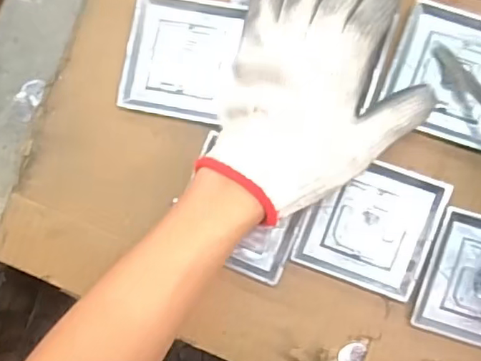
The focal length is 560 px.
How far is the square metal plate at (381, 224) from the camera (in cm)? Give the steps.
Opposite edges: (394, 165), (348, 283)
Real span: about 9.3 cm
Span in the image = sqrt((394 - 348)^2 + (283 - 165)^2) = 127 px
Distance = focal length * real span / span in the image = 560 * 9.3 / 127 = 41.0 cm
